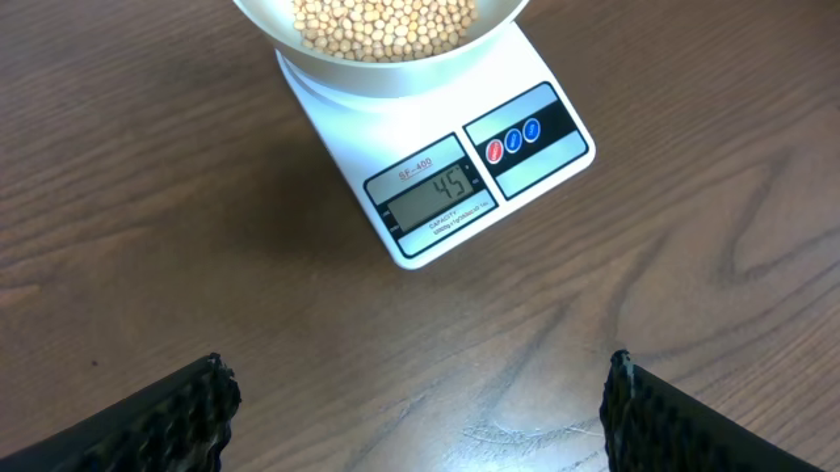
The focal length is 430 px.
(1) What planar nudge makes the fingers point straight at the scale at pixel column 545, row 150, in millimeters?
Solution: right 80 mm, up 1 mm
(2) On the wrist camera, does the arm need to shift up or down to be pointed dead at the bowl at pixel column 393, row 79?
Solution: up
(3) distance left right from fingers to the bowl at pixel column 393, row 79, in millimeters?
Solution: left 14 mm
